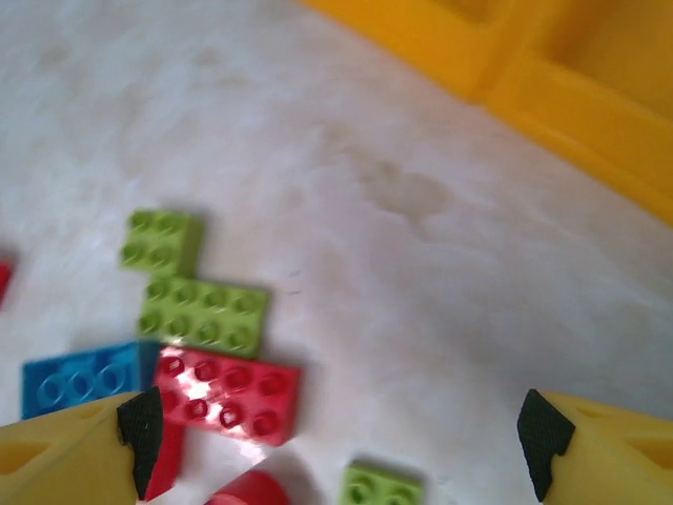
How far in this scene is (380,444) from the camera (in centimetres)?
17.9

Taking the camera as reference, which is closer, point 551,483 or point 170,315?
point 551,483

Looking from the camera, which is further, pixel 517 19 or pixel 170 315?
pixel 170 315

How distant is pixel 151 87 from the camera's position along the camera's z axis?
24.9cm

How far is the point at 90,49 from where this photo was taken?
266 millimetres

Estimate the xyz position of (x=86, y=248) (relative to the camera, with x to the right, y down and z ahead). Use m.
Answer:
(-0.143, -0.005, 0.234)

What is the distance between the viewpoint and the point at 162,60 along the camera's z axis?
25.1 cm

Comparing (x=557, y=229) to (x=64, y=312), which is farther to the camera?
(x=64, y=312)

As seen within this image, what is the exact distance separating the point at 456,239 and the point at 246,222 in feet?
0.347

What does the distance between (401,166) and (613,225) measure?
97mm

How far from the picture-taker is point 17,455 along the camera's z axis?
0.233ft

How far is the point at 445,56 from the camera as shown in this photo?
0.170 m

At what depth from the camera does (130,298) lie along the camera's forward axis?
0.221 meters

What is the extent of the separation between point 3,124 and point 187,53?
13.5 cm

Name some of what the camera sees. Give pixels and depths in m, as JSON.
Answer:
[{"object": "red brick", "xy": [226, 390], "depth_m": 0.179}, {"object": "blue brick", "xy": [85, 380], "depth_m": 0.195}]

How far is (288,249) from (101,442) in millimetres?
140

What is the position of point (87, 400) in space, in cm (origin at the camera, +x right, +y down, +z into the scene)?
(-11.7, 6.7, 19.2)

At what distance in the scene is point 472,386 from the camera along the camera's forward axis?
0.176m
